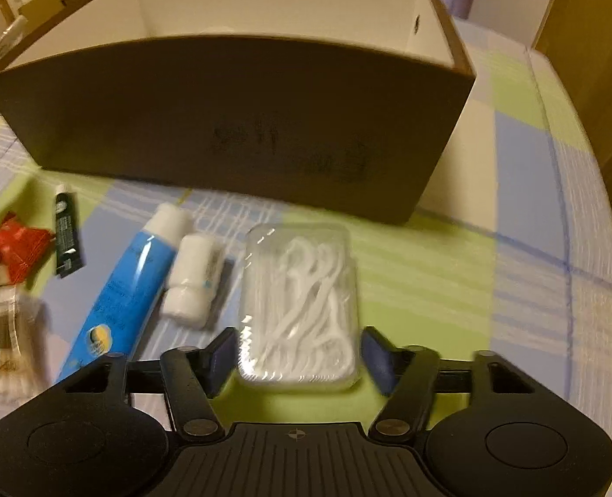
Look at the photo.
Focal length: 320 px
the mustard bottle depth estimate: no mustard bottle in view
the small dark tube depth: 8 in
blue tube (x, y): (121,298)
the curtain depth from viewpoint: not found
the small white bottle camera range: 6 in
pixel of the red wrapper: (16,250)
